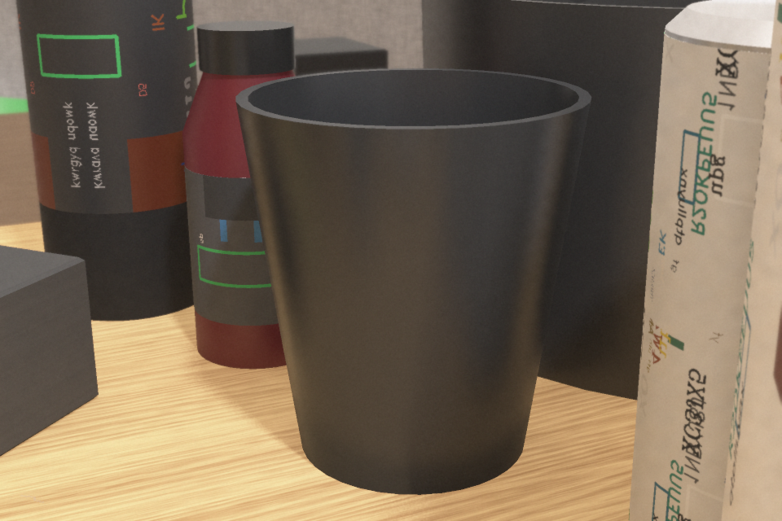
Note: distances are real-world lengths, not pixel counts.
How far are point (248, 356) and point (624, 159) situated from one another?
13.3cm

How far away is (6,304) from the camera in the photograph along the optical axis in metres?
0.284

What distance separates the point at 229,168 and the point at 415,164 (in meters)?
0.107

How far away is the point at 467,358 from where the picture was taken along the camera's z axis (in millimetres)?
256

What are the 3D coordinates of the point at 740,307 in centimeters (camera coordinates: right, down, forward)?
(6.4, 0.9, 19.7)

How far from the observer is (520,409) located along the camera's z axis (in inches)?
10.89

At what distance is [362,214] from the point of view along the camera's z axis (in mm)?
239

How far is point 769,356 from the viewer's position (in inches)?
6.16

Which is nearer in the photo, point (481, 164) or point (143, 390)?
point (481, 164)

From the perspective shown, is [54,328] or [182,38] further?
[182,38]

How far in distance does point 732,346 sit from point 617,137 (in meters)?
0.111

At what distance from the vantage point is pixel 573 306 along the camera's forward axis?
323 millimetres

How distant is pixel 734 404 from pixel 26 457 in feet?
0.618

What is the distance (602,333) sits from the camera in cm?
32.0

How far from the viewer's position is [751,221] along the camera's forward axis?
192mm

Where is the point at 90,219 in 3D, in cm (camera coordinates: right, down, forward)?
(-10.5, -1.4, 37.3)

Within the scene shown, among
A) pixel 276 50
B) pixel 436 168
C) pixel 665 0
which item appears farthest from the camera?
pixel 665 0
